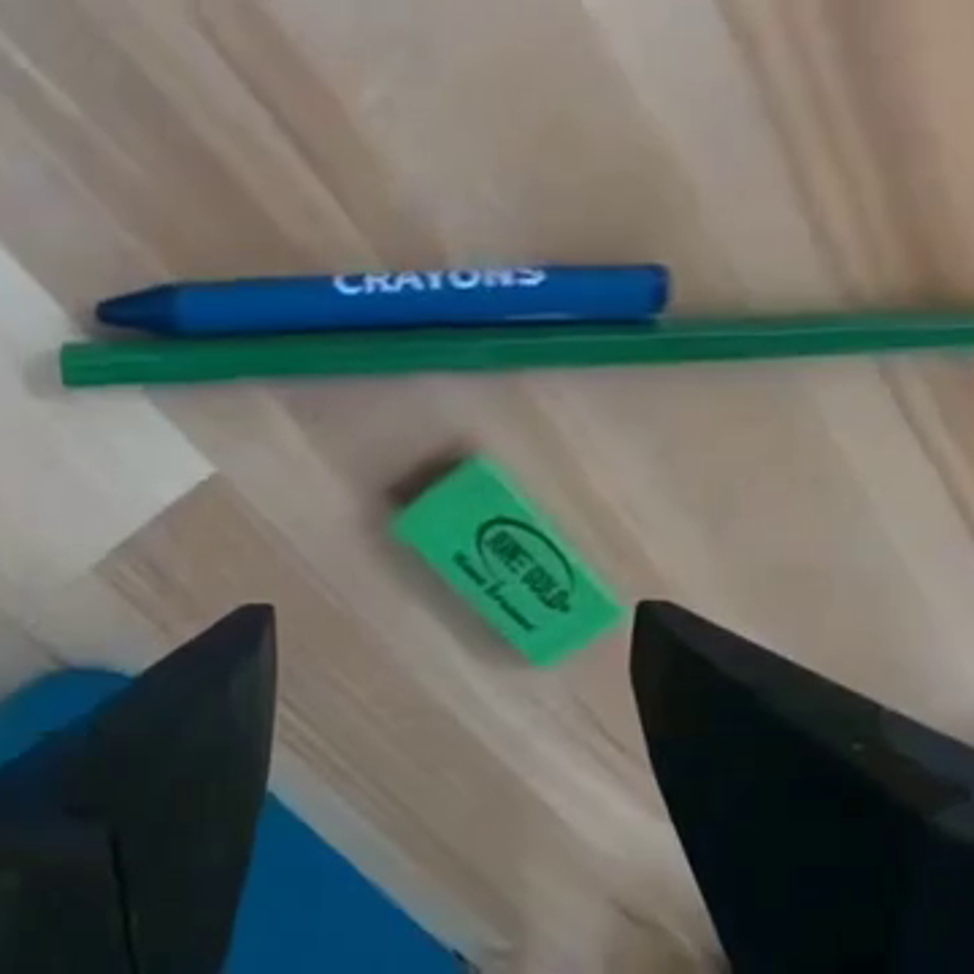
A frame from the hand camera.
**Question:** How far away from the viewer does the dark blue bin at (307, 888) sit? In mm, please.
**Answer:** Somewhere near 198 millimetres.

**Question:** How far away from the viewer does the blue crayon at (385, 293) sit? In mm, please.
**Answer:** Somewhere near 136 millimetres.

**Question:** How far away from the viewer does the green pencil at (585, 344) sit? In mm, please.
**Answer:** Somewhere near 141 millimetres.

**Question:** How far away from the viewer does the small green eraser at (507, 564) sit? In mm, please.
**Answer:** Somewhere near 159 millimetres.

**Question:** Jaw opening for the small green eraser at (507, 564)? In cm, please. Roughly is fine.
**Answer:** Close to 2 centimetres.

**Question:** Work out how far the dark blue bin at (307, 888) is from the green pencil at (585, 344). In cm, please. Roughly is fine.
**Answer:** Estimated: 14 centimetres.

